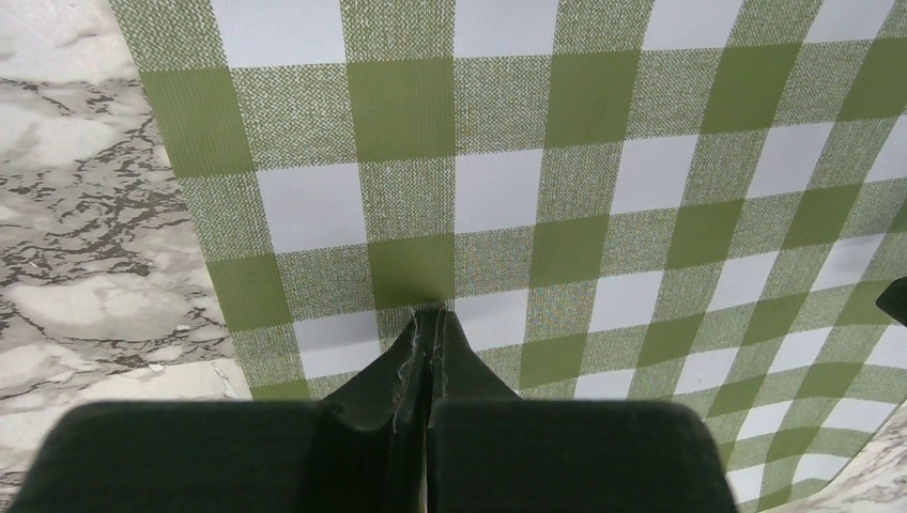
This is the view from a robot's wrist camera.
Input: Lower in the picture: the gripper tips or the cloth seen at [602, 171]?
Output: The gripper tips
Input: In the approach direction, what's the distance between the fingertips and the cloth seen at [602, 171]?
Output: 26 millimetres
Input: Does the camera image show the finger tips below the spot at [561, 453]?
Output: No
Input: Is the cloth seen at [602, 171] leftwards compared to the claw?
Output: No
